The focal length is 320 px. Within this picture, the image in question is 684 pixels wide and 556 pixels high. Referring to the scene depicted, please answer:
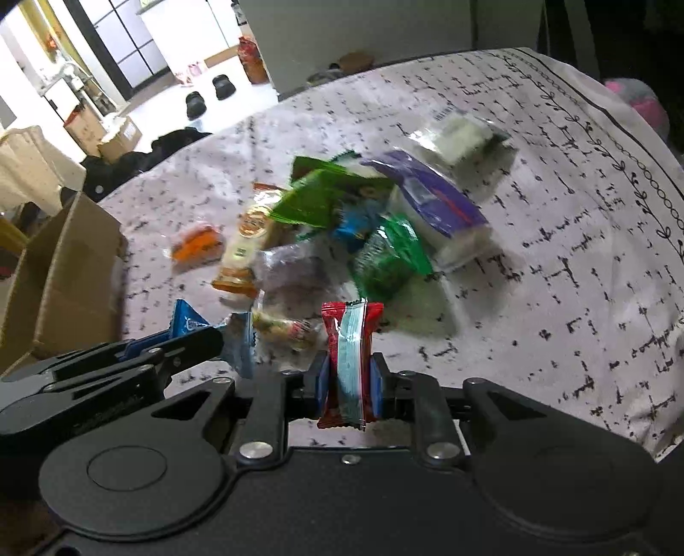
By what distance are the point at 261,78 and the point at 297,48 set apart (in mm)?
494

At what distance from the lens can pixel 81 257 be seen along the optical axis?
0.773 feet

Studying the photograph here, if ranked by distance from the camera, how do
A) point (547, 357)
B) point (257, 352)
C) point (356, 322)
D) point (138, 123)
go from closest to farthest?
point (356, 322) < point (547, 357) < point (257, 352) < point (138, 123)

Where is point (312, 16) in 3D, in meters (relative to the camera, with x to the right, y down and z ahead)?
(-0.148, -1.015, 0.908)

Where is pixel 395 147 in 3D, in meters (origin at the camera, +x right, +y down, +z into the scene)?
(0.042, -0.128, 0.286)

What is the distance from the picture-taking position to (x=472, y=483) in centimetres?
4.6

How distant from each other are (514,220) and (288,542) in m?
0.249

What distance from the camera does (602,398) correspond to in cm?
15.0

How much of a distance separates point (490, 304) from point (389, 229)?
0.084 meters

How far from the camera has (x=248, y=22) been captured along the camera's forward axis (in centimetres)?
86.1

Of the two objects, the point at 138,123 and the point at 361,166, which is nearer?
the point at 361,166

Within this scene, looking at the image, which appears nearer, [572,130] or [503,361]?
[503,361]

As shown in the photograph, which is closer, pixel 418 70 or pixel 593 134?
pixel 593 134

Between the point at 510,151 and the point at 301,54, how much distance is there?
3.889ft

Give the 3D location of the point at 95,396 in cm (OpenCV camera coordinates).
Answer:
(-8.7, 3.9, 7.7)

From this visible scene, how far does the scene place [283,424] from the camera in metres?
0.066

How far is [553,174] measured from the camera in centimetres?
22.1

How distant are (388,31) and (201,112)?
104.7 cm

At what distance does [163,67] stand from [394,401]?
3.253 m

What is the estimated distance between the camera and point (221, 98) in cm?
144.3

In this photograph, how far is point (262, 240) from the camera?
24.4 cm

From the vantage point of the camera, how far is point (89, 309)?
0.227 meters

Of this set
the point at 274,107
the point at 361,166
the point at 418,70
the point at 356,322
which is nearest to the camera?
the point at 356,322
